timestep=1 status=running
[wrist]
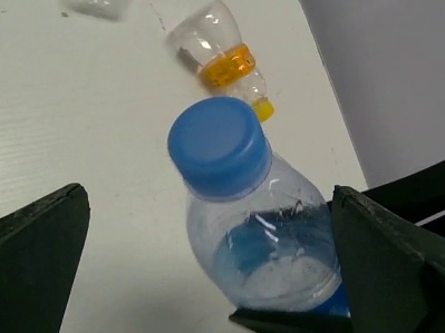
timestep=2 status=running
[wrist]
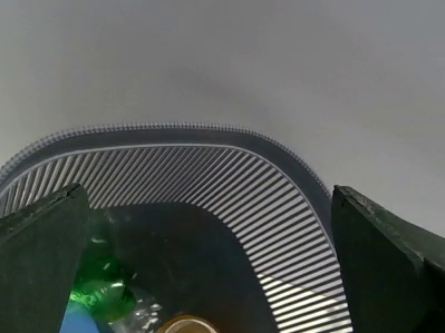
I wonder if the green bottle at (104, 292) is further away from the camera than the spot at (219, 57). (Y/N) Y
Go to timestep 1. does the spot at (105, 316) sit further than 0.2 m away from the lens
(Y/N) Y
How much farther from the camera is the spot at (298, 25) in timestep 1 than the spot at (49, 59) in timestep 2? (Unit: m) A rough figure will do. 0.30 m
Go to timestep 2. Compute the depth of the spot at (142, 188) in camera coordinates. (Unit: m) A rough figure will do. 0.31 m
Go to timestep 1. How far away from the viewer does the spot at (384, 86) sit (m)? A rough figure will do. 0.67 m
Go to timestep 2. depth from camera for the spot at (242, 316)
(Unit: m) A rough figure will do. 0.39 m
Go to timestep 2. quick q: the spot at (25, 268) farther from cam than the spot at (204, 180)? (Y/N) N
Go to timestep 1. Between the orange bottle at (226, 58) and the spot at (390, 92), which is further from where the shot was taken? the spot at (390, 92)
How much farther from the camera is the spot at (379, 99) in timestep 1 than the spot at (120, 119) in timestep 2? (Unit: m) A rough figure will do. 0.28 m
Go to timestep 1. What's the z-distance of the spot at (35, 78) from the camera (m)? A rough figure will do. 0.38 m
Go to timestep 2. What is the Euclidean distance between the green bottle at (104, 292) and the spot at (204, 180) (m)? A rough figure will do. 0.18 m
